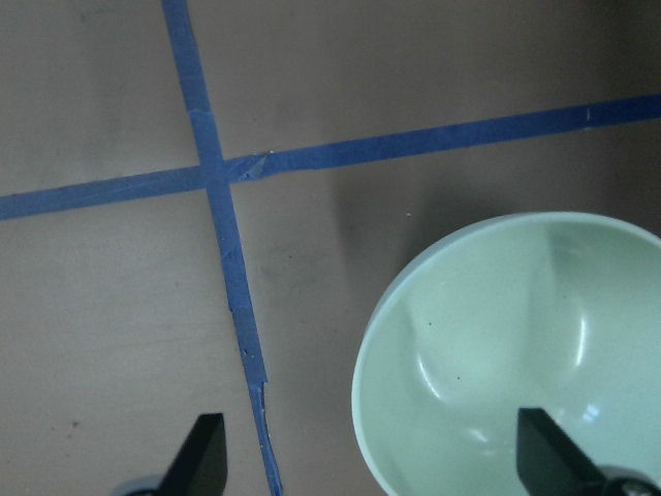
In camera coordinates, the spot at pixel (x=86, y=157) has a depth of 0.201 m.
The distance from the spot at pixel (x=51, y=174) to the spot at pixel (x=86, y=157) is 0.017 m.
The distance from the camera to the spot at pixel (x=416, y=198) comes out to 0.208 m.
